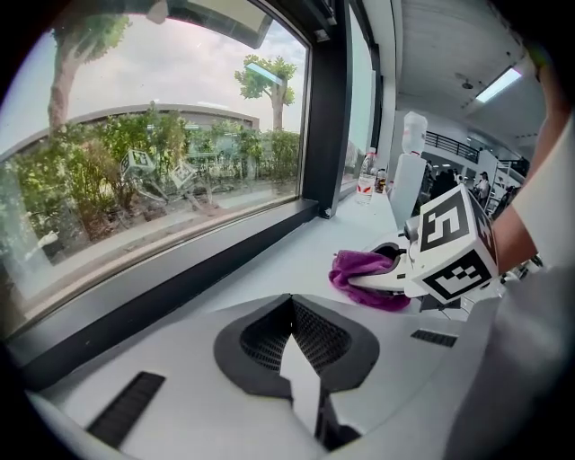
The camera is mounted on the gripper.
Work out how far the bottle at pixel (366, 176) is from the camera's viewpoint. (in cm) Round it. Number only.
62
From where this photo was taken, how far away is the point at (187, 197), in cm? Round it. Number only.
20
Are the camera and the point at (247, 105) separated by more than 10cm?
Yes.
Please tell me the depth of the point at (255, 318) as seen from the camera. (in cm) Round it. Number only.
6
